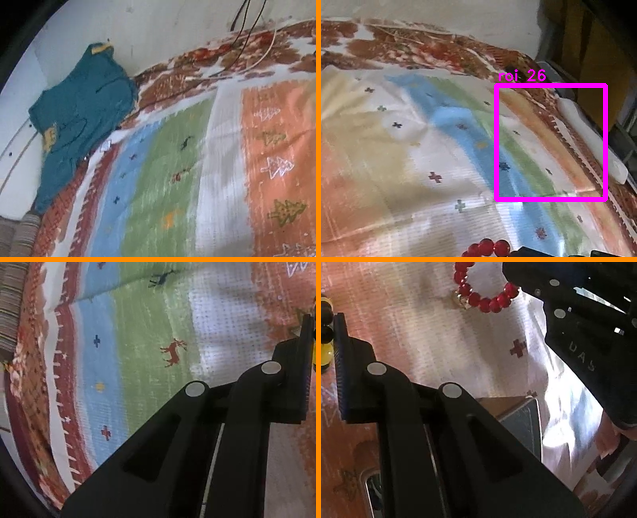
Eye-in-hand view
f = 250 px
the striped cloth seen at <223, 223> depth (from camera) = 25.3 centimeters.
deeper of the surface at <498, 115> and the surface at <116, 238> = The surface at <498, 115>.
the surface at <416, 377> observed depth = 18.6 centimeters.
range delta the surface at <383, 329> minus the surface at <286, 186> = -6.7 centimeters.
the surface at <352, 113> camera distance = 33.7 centimeters.
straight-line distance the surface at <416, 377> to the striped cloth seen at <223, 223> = 24.9 centimeters.
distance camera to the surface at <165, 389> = 17.4 centimeters.
